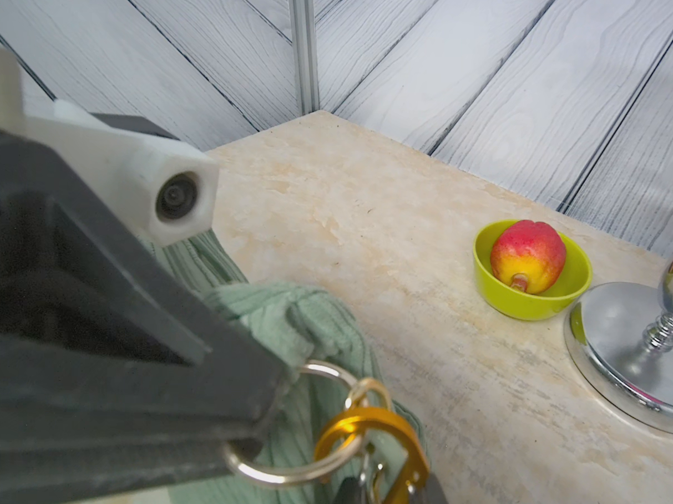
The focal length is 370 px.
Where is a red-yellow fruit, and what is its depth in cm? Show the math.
Pixel: (530, 249)
Endpoints: (497, 239), (561, 271)
Apparent size = √((561 − 497)² + (271 − 239)²) = 72 px
Real size ≈ 6.3 cm
Distance from the camera = focal length × real size ÷ apparent size = 370 × 6.3 ÷ 72 = 32.4 cm
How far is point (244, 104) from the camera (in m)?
0.602
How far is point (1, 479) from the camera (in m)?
0.057
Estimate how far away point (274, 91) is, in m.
0.629
